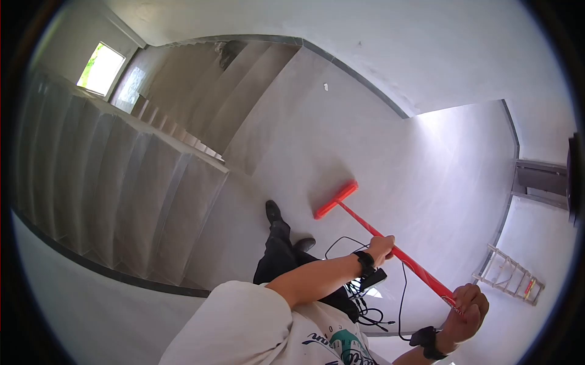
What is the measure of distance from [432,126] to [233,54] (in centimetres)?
208.1

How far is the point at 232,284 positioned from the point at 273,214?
97.3cm

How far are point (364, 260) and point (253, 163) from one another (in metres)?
1.00

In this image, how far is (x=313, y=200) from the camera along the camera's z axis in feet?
4.16

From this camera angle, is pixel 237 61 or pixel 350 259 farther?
pixel 237 61

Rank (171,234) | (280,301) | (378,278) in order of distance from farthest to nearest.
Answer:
1. (171,234)
2. (378,278)
3. (280,301)

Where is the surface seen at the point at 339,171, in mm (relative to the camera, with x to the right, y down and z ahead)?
(296, -67, 1278)

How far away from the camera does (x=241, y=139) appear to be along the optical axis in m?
1.21

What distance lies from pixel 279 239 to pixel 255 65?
4.122 feet

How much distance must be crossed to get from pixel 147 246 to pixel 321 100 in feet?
5.16

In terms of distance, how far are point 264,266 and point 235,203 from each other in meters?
0.73

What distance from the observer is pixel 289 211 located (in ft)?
4.24

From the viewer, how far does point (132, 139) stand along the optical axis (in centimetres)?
65.0

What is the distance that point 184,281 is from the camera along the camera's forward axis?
1.16 meters

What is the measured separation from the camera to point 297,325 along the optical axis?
0.758 feet

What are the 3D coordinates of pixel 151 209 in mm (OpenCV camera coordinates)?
(-866, 166, 865)

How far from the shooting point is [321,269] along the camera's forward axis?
0.35 metres

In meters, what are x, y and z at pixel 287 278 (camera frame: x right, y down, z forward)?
(-0.018, 0.186, 0.325)

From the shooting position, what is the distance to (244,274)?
1350mm

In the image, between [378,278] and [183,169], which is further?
[183,169]

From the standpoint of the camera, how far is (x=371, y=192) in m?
1.40

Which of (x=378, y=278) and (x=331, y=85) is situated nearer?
(x=378, y=278)

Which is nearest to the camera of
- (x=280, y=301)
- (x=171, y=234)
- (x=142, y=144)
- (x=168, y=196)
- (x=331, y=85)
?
(x=280, y=301)
